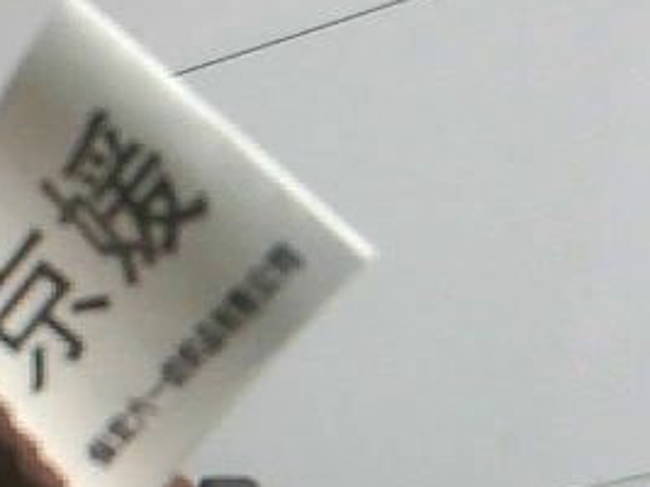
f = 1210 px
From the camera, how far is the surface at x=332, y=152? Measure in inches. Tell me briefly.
Relative to the camera, the surface at x=332, y=152 sits at a depth of 36.5 in.

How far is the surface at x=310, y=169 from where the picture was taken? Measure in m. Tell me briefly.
The range from the camera to the surface at x=310, y=169 is 0.929 m.

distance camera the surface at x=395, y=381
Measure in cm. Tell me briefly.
Measured from the camera, the surface at x=395, y=381 is 97.6 cm away.

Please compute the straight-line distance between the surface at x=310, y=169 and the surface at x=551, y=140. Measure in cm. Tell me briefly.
Taking depth into account, the surface at x=310, y=169 and the surface at x=551, y=140 are 17.7 cm apart.

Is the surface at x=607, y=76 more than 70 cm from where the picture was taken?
yes

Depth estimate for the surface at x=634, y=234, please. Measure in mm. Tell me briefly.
Along the camera's viewing axis, the surface at x=634, y=234 is 946 mm out.

